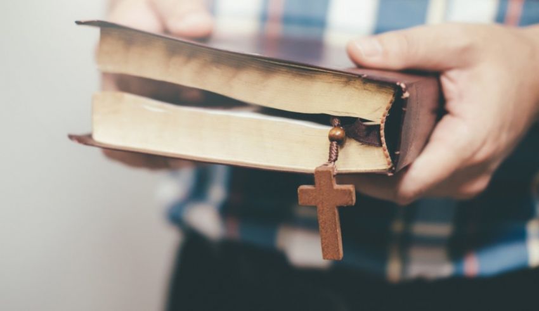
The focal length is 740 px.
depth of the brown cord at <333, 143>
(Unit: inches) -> 11.8 in.
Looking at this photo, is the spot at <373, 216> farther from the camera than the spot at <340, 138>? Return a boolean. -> True
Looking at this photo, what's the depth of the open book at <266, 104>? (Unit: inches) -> 12.4 in.
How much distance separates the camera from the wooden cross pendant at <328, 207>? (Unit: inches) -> 11.8 in.
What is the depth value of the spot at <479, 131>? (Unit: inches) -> 12.9 in.
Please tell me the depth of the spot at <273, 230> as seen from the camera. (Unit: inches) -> 18.1 in.
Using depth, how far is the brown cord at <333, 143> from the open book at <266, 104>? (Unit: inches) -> 1.4 in.
